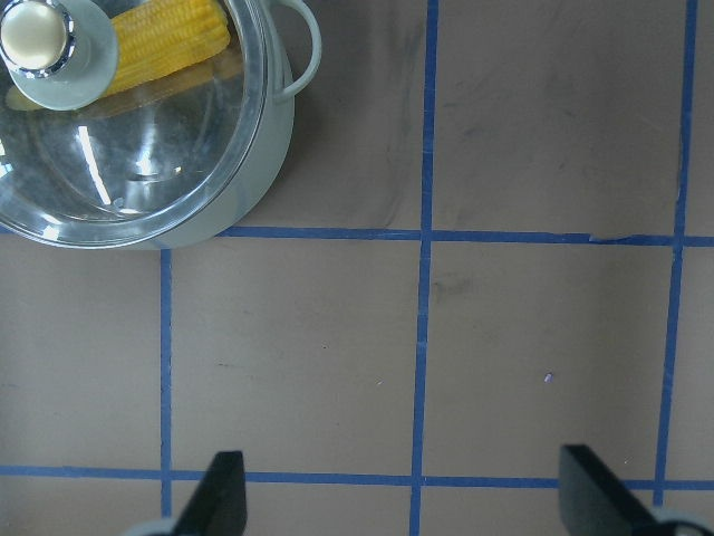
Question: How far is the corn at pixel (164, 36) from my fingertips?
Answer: 0.351 m

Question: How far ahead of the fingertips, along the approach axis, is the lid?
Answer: 0.267 m

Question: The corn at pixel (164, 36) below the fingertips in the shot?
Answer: no

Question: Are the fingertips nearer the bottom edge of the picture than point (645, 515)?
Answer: no

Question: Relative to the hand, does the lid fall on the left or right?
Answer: left

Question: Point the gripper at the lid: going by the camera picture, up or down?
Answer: up

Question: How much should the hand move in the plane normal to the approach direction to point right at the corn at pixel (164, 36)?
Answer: left 0.155 m, up 0.207 m

